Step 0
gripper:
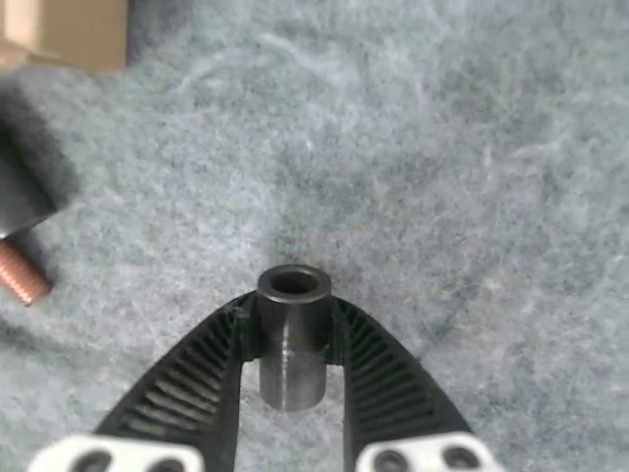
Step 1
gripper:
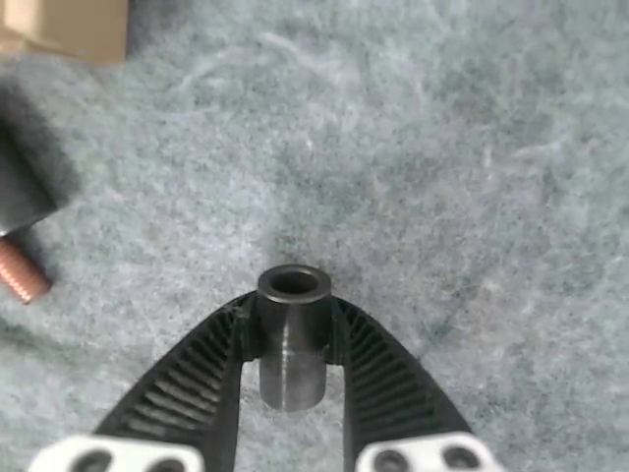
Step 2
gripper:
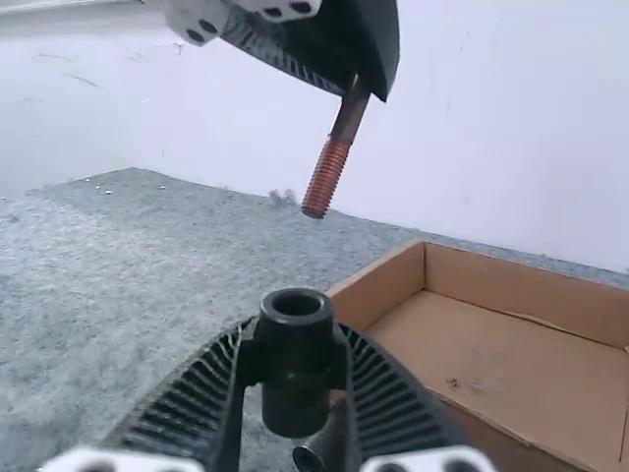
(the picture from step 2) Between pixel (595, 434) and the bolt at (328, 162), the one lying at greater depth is pixel (595, 434).
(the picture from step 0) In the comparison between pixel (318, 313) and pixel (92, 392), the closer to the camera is pixel (318, 313).
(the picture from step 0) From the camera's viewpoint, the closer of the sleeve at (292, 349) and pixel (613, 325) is the sleeve at (292, 349).
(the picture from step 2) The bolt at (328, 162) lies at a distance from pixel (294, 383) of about 2.2 inches.
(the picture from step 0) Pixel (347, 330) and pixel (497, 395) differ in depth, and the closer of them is pixel (347, 330).
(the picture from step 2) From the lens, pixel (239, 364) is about 4.1 inches away.
